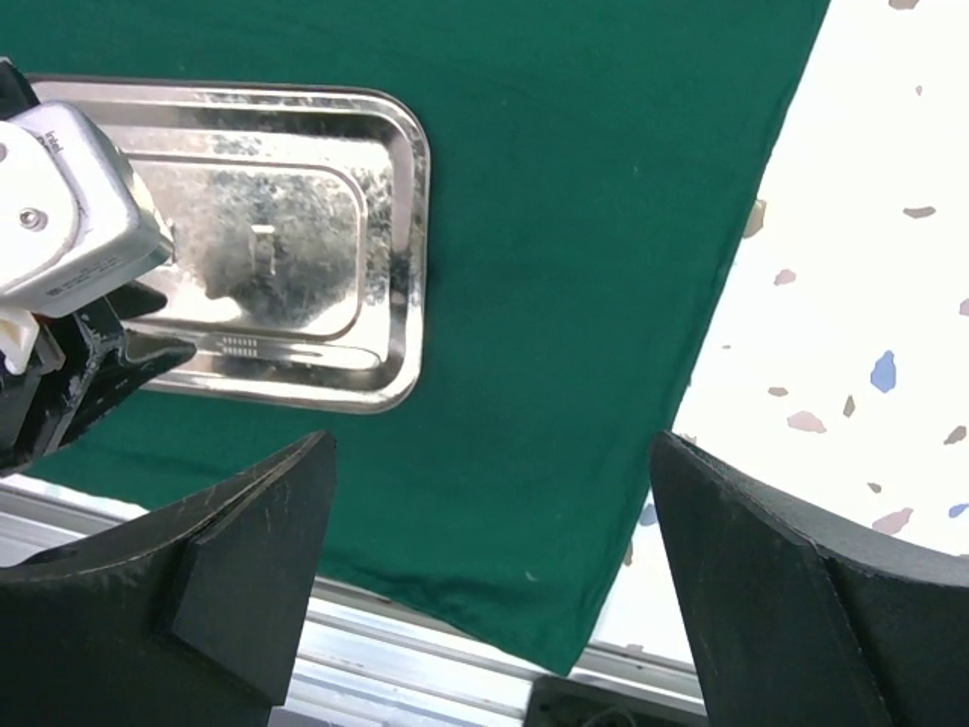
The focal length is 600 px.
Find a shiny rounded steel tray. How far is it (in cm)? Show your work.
Pixel: (288, 188)
Opposite edges: (220, 396), (233, 87)
Span in the image = √((233 - 220)² + (396 - 87)²) = 309 px
True span ≈ 16.6 cm
Depth = focal length · true span / span in the image = 600 · 16.6 / 309 = 32.2 cm
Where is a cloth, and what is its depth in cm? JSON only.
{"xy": [603, 129], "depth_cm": 28.6}
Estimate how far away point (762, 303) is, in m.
0.297
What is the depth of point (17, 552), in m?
0.391
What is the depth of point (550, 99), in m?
0.287
